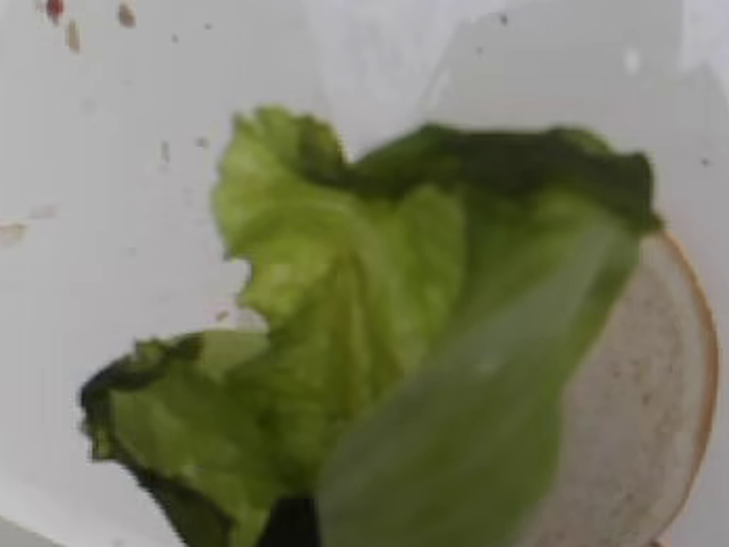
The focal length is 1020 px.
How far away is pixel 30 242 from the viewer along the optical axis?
223 millimetres

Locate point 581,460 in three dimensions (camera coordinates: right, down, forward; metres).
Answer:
(0.041, 0.035, 0.193)

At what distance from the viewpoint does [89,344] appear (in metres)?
0.227

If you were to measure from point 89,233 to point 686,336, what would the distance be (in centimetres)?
12.3

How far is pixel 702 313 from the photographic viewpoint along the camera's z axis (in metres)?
0.189

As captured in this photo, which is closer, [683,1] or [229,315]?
[683,1]

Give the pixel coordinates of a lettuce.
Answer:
(380, 353)

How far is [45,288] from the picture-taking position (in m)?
0.225

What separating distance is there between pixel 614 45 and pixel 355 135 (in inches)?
2.00

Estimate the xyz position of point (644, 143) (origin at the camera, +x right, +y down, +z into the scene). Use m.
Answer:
(0.051, -0.024, 0.190)

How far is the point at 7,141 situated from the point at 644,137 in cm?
13.0

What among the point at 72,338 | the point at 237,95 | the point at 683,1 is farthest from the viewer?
the point at 72,338

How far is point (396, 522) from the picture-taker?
0.094 metres

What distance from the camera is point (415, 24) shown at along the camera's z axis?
19.2 cm

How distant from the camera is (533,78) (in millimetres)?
191

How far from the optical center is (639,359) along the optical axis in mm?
186

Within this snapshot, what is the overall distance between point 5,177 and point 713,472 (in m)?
0.159
